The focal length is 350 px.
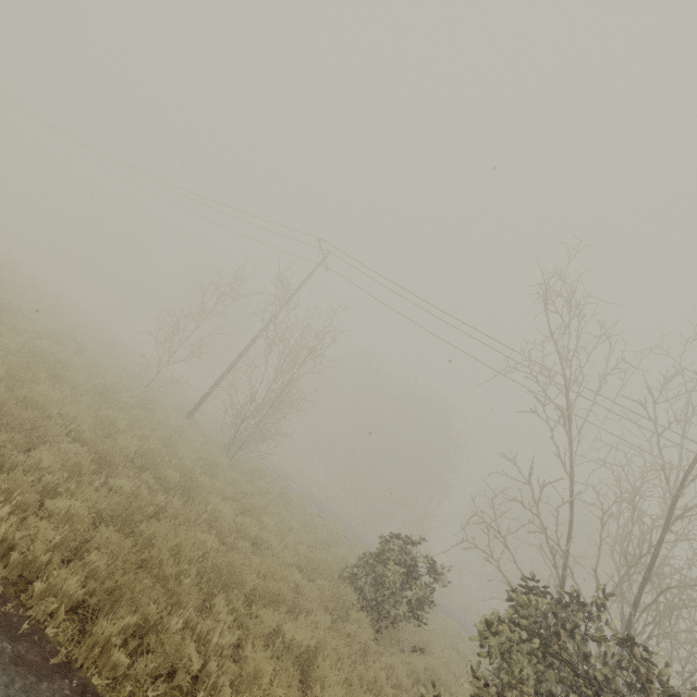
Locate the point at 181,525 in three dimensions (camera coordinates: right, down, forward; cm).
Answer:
(-299, 317, 623)

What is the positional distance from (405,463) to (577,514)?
17.6 meters

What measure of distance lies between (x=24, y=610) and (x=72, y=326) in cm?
1929

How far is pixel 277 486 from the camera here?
16078 mm

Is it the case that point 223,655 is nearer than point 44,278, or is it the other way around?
point 223,655

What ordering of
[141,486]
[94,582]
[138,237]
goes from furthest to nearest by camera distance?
[138,237]
[141,486]
[94,582]

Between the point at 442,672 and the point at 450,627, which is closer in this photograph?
the point at 442,672

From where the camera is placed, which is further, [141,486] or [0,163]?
[0,163]

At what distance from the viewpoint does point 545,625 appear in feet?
19.5

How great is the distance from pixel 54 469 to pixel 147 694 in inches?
136

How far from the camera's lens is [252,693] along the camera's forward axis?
12.7 ft

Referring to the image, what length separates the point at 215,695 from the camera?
3.82 m

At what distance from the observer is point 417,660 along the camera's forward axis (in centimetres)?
777

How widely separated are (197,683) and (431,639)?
333 inches

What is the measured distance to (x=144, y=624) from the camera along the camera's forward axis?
13.6ft

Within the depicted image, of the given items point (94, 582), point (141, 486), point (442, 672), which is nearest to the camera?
point (94, 582)

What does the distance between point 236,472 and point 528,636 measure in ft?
36.8

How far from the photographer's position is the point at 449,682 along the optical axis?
28.8 feet

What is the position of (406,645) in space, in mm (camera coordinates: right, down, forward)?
(1445, 7358, 8641)
